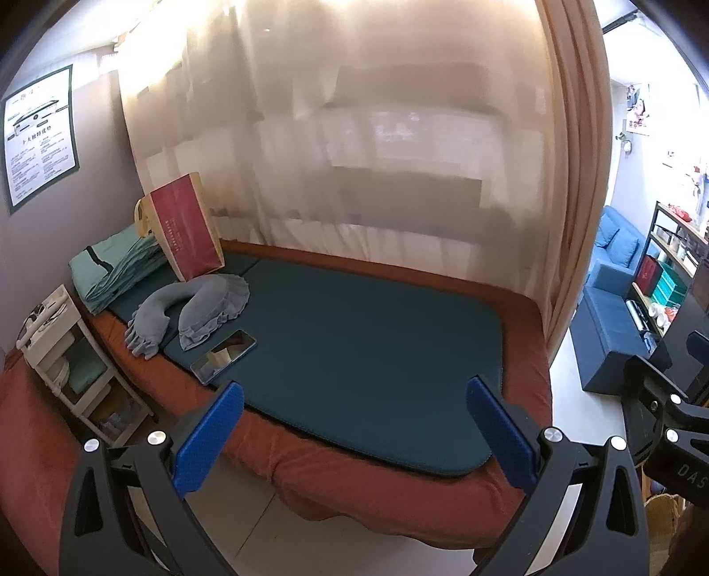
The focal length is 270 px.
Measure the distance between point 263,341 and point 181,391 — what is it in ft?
0.779

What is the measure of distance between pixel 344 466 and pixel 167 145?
1.377 m

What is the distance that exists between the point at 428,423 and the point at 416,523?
0.605 feet

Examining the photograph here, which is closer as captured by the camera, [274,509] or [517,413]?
[517,413]

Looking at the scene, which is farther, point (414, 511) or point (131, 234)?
point (131, 234)

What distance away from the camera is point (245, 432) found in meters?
0.436

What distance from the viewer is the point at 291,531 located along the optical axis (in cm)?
73.1

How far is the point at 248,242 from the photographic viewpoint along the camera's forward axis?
1072mm

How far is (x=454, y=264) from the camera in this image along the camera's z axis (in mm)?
781

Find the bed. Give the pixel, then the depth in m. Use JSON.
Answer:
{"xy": [523, 346], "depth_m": 0.566}

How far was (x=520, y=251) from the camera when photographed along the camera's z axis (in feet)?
2.163

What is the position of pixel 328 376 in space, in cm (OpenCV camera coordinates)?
(-5.3, 15.0, 53.2)

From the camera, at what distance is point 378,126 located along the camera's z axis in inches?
23.52

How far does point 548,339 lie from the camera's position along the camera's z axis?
606 mm

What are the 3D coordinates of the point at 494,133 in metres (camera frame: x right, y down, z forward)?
(0.336, -0.404, 0.496)

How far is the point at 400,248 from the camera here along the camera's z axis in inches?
32.34

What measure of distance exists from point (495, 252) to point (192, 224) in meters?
0.918

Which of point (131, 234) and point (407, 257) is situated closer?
point (407, 257)
